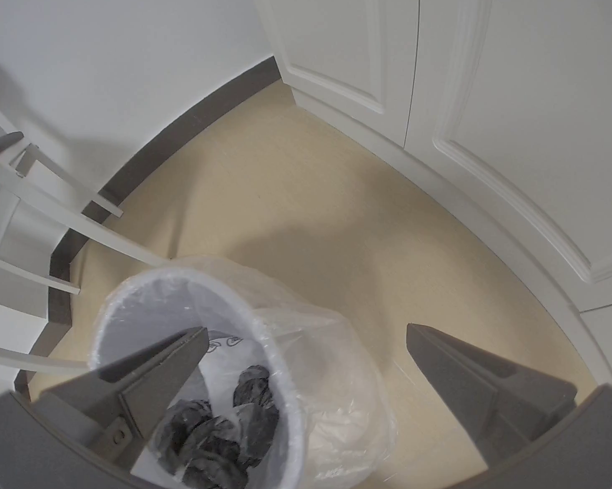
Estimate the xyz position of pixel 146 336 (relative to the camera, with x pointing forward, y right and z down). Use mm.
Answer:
(195, -173, 104)

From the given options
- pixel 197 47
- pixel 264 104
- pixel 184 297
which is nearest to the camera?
pixel 184 297

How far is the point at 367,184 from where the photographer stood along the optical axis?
16.92 inches

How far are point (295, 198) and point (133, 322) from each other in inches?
14.37

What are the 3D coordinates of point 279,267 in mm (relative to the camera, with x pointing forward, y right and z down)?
(412, -51, 44)

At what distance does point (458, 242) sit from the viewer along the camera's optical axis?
1.133ft

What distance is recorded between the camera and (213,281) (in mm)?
154

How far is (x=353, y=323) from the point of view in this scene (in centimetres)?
34.7

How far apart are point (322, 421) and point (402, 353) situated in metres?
0.253

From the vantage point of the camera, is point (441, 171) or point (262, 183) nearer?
point (441, 171)

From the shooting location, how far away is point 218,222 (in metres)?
0.483

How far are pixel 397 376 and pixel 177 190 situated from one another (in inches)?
27.22

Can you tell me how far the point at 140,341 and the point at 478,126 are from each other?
456 millimetres

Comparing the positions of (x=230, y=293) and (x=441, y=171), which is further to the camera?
(x=441, y=171)

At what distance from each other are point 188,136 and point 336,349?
0.796 m

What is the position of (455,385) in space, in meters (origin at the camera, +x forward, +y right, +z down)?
(0.059, 0.052, 0.050)

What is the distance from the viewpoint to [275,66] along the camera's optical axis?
622 mm

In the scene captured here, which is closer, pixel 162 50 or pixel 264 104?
pixel 162 50

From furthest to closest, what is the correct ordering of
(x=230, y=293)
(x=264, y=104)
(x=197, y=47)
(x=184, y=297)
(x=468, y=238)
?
(x=264, y=104), (x=197, y=47), (x=468, y=238), (x=184, y=297), (x=230, y=293)

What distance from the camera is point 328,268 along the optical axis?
39.0 cm

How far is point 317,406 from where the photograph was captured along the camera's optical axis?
0.376 ft

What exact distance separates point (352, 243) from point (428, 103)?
0.261 meters

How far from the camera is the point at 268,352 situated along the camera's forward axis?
4.98 inches
